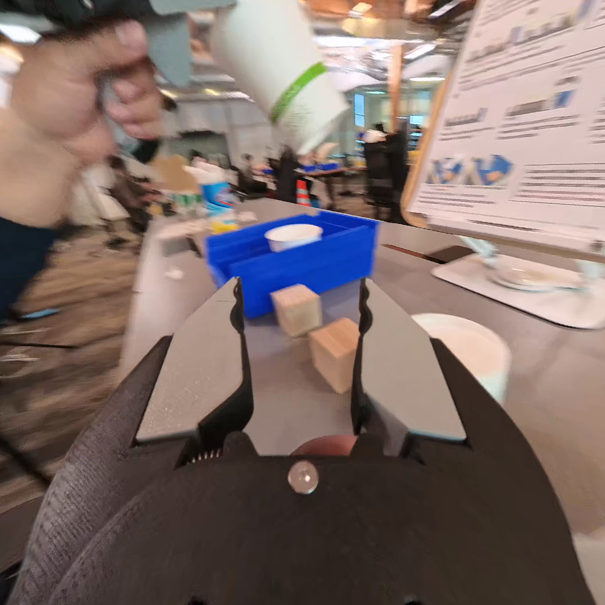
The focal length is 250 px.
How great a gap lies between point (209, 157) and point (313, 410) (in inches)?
231.74

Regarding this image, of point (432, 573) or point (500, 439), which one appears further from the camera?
point (500, 439)

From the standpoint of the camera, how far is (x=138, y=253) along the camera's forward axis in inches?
159.85

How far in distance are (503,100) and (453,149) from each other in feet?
0.223

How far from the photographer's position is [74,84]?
0.187 m

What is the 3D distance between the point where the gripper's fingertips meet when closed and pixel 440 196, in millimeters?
351

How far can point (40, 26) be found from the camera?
0.527ft

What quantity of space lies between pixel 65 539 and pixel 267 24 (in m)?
0.293

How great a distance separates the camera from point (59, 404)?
140.0 cm

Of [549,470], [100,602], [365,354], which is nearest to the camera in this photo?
[100,602]

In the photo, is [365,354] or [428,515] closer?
[428,515]

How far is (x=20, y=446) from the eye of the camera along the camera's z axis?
1.194m

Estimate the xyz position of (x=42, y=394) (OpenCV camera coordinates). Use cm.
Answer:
(-151.8, 53.6, 148.1)

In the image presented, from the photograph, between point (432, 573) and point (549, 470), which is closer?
point (432, 573)

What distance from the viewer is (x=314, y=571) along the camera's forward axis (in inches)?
1.53

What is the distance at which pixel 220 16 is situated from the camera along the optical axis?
188 millimetres

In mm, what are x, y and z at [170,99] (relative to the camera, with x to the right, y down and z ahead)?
(-135, -208, 261)

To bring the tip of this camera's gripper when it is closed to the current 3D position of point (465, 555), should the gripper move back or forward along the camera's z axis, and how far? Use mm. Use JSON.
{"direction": "back", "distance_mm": 112}

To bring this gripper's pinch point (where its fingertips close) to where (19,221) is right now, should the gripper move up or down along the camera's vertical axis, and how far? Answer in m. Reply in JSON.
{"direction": "up", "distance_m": 0.059}

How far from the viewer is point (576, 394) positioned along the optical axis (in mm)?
234

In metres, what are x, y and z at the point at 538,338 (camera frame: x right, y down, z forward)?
(0.280, 0.043, 0.301)

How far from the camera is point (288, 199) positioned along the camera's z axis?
2.262m

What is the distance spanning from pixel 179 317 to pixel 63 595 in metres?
0.462

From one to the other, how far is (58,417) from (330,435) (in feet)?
5.790

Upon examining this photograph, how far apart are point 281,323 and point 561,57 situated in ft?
1.464

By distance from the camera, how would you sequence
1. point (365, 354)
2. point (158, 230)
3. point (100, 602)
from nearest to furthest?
1. point (100, 602)
2. point (365, 354)
3. point (158, 230)

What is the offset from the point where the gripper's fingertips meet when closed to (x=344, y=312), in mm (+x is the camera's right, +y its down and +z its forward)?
(67, 30, 250)
